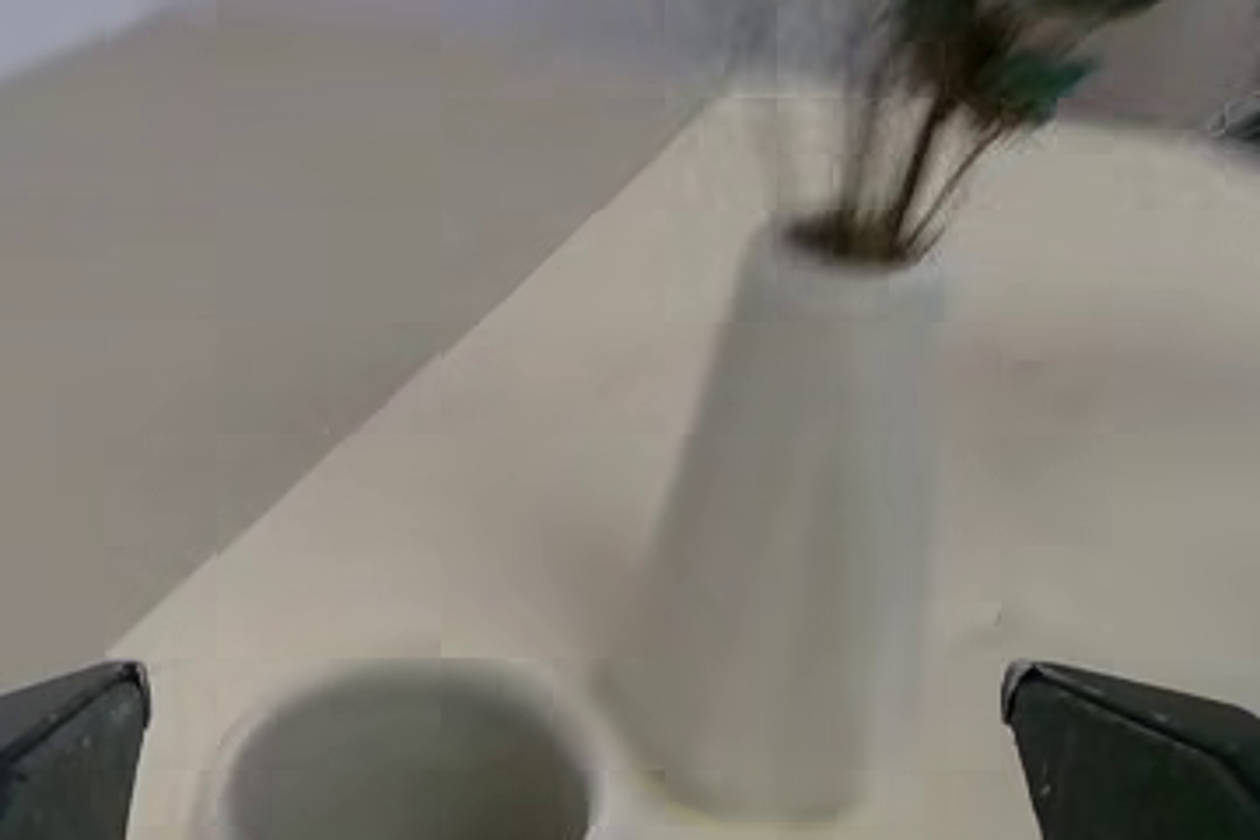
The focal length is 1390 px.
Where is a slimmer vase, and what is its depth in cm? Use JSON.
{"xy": [792, 568], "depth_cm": 30.3}
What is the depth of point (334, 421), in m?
0.50
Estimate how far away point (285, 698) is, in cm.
18.6
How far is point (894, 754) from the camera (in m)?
0.34
